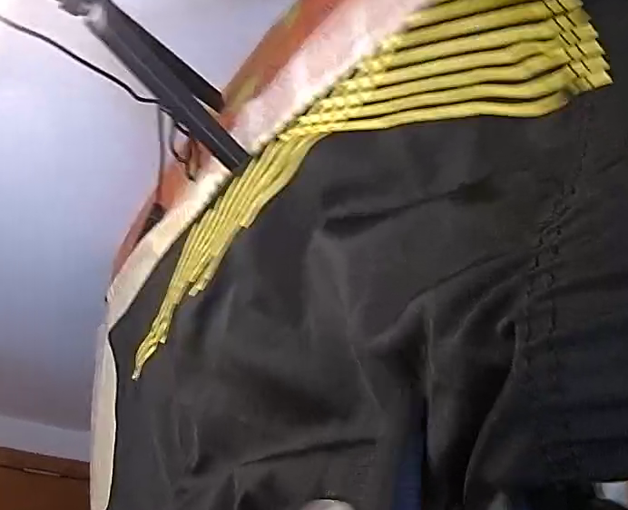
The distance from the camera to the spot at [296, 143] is 10 inches.
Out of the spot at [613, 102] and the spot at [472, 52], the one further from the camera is the spot at [472, 52].
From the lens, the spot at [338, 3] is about 12 inches away.
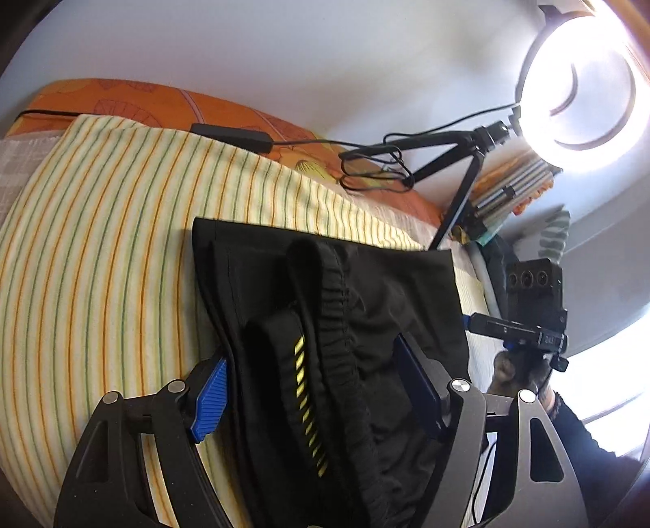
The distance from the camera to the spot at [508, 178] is 14 inches.
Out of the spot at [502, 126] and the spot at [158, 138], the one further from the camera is the spot at [502, 126].
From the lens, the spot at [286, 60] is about 7 inches away.
